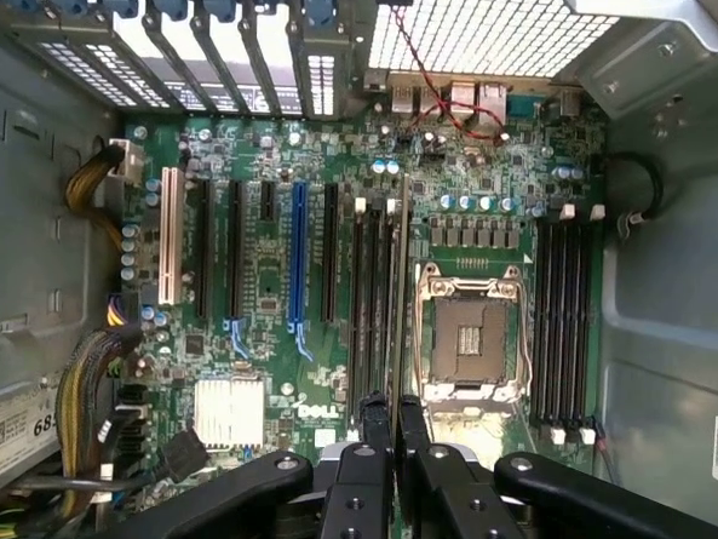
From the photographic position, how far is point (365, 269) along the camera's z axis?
12.35 inches

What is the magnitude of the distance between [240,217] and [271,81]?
0.086 m

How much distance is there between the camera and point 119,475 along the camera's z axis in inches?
10.90

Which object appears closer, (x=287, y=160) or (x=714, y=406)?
(x=714, y=406)

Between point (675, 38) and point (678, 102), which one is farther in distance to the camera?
point (678, 102)

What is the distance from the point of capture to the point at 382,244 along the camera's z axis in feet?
1.031

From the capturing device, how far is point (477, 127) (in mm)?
304

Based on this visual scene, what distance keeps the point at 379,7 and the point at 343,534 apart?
212mm

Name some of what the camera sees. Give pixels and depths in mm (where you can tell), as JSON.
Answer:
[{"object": "socket", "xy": [469, 334], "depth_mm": 318}, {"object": "ram", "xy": [400, 299]}]

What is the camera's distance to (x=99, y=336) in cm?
23.4

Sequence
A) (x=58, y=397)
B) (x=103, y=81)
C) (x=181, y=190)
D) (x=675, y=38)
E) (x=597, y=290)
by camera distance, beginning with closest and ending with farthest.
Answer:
(x=675, y=38) < (x=58, y=397) < (x=103, y=81) < (x=181, y=190) < (x=597, y=290)

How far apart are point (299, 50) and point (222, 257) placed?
14.6 cm

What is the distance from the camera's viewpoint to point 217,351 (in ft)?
1.019

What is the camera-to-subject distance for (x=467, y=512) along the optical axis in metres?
0.082

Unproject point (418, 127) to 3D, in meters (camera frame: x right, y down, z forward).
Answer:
(0.039, -0.094, 0.318)

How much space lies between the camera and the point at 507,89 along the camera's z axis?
0.299 metres

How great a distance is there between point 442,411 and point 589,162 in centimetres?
19.5

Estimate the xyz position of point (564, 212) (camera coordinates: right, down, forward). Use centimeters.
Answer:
(13.1, -3.6, 30.5)
